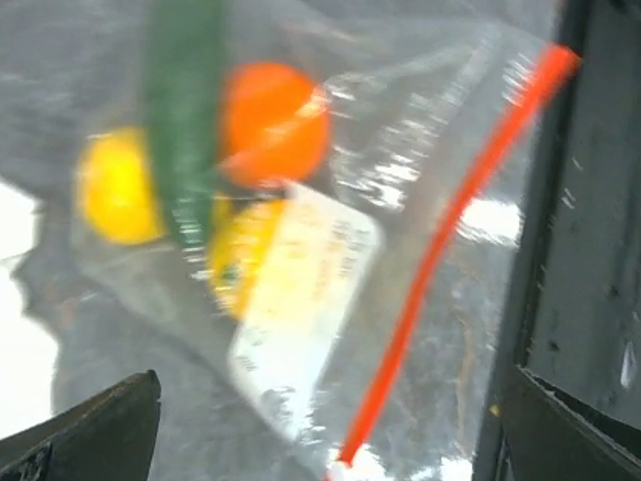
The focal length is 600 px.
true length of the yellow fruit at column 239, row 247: 6.1 cm
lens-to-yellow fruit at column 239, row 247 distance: 32.6 cm
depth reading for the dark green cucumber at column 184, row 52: 31.8 cm
